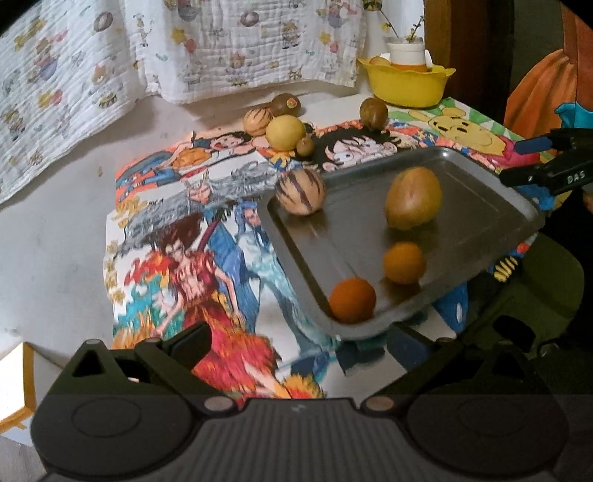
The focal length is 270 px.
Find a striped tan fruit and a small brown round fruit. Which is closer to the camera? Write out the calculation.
Striped tan fruit: pixel (301, 191), depth: about 26.4 cm
Small brown round fruit: pixel (373, 109), depth: about 40.7 cm
Comparison: 26.4 < 40.7
Closer to the camera: striped tan fruit
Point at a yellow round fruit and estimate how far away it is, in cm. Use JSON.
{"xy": [285, 131], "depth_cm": 37.1}
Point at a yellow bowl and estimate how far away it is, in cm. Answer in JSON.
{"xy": [400, 87], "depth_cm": 45.7}
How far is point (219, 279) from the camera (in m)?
0.25
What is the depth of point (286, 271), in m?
0.23
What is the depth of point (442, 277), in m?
0.20
